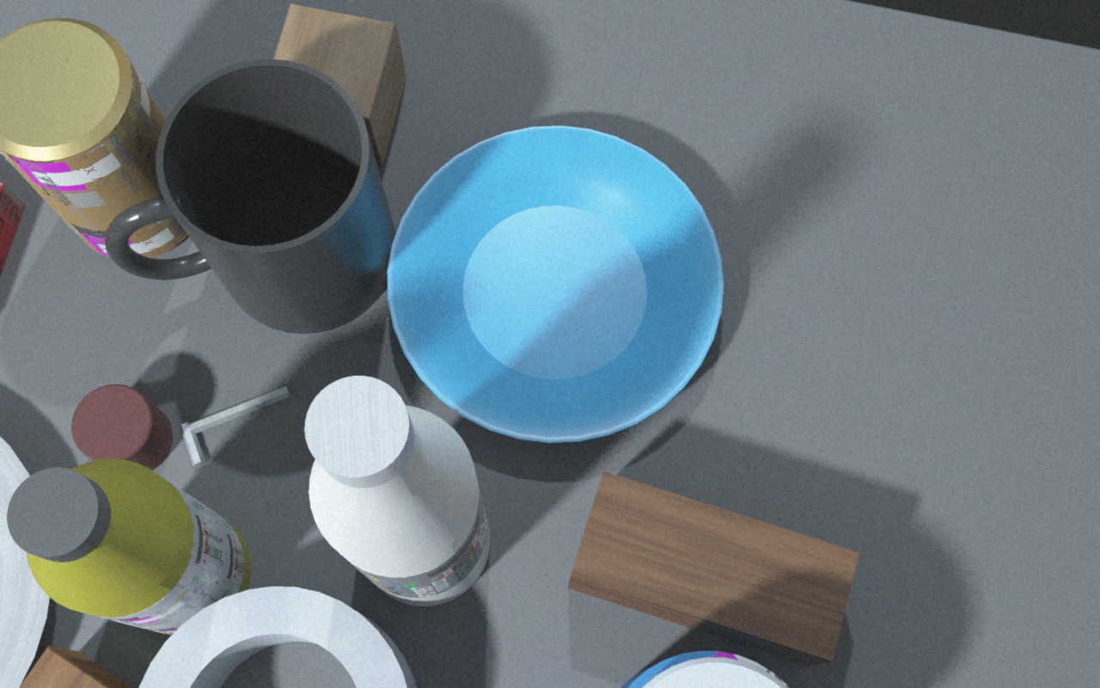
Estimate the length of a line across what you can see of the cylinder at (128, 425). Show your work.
Physical span ≈ 4.4 cm
Edge pixels: (73, 416), (172, 433)
Span in the image = √((172 - 73)² + (433 - 416)²) = 100 px
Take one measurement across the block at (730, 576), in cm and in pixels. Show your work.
Physical span ≈ 11.4 cm
Edge pixels: (584, 530), (844, 612)
Span in the image = √((844 - 584)² + (612 - 530)²) = 273 px
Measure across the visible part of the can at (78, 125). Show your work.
Physical span ≈ 6.5 cm
Edge pixels: (24, 177), (136, 72)
Span in the image = √((136 - 24)² + (177 - 72)²) = 154 px
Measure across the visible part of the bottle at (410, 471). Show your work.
Physical span ≈ 5.8 cm
Edge pixels: (339, 553), (449, 427)
Span in the image = √((449 - 339)² + (553 - 427)²) = 167 px
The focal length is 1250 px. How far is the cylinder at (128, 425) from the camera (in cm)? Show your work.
Depth = focal length × physical span / span in the image = 1250 × 4.4 / 100 = 55.0 cm
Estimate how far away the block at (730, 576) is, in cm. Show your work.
Depth = focal length × physical span / span in the image = 1250 × 11.4 / 273 = 52.2 cm
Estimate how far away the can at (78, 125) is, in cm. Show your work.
Depth = focal length × physical span / span in the image = 1250 × 6.5 / 154 = 52.8 cm
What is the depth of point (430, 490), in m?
0.414
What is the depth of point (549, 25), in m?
0.660
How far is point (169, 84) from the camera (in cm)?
64.7
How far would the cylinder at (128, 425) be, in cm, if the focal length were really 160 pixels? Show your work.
Depth = focal length × physical span / span in the image = 160 × 4.4 / 100 = 7.0 cm
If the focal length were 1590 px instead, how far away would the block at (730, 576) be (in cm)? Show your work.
Depth = focal length × physical span / span in the image = 1590 × 11.4 / 273 = 66.4 cm
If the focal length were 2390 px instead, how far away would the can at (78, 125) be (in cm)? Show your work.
Depth = focal length × physical span / span in the image = 2390 × 6.5 / 154 = 100.9 cm
